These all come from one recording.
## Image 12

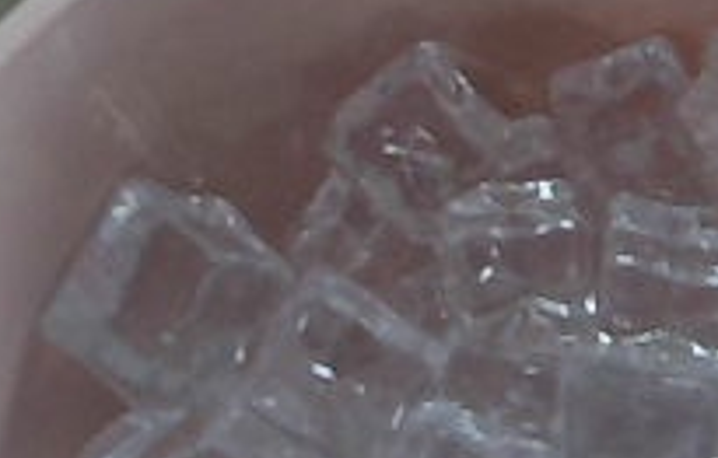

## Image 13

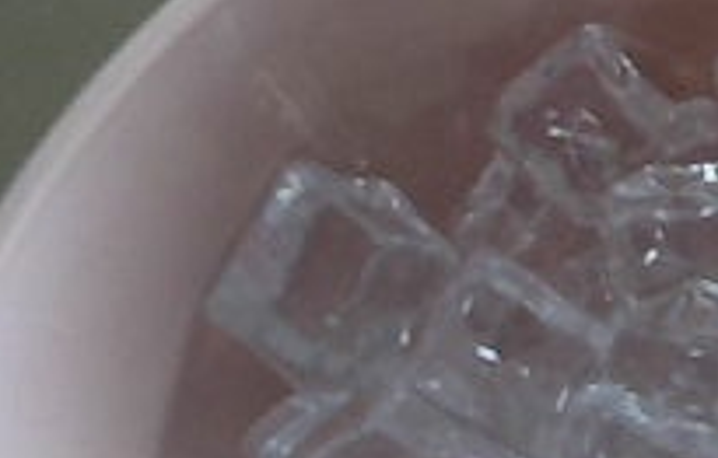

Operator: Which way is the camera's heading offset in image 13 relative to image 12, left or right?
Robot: left
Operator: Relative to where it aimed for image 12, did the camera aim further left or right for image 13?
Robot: left
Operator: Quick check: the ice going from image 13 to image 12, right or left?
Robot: left
